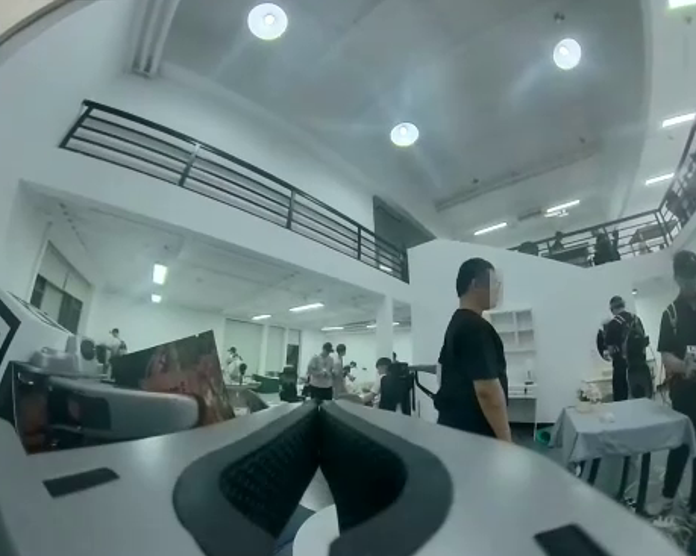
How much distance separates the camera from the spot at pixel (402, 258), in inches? 245.2
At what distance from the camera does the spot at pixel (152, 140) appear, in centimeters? 231.6
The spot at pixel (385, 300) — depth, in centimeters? 477.7
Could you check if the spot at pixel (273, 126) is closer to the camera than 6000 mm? yes
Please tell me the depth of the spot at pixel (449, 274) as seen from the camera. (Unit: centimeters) 490.3
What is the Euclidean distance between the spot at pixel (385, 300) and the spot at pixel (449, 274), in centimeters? 152.9
